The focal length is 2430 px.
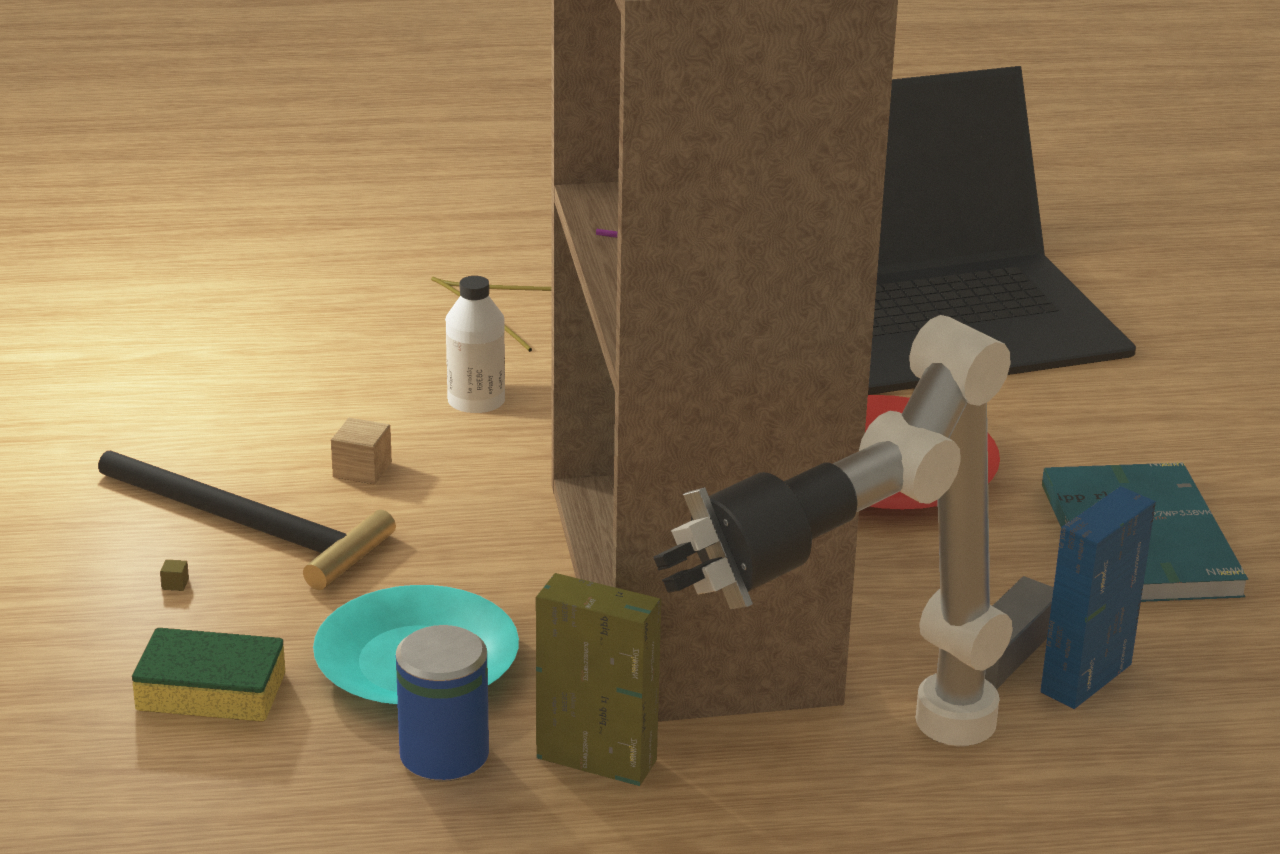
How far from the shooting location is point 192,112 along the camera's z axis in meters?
3.164

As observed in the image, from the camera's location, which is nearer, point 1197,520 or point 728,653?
point 728,653

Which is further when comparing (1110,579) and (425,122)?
(425,122)

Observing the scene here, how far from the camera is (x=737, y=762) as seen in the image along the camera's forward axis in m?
2.023

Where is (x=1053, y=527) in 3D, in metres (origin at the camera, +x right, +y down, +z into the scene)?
(0.399, 0.097, 2.343)

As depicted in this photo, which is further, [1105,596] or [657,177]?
[1105,596]

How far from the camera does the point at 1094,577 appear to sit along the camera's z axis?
2.027m

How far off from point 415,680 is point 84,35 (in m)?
1.732

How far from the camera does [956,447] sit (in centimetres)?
181.9

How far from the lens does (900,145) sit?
278.0 centimetres

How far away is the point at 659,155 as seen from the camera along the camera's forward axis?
1800 mm

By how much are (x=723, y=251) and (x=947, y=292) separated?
93.1 centimetres

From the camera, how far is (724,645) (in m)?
2.040

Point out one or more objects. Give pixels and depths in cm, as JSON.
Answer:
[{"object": "hammer", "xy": [259, 517], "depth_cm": 229.4}, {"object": "box", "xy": [597, 678], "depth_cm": 195.5}]

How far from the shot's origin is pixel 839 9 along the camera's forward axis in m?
1.765

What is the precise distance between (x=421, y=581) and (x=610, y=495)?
21.5 centimetres

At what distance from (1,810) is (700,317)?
68.8 centimetres

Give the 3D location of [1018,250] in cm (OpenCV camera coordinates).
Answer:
(43.9, -20.5, 282.0)
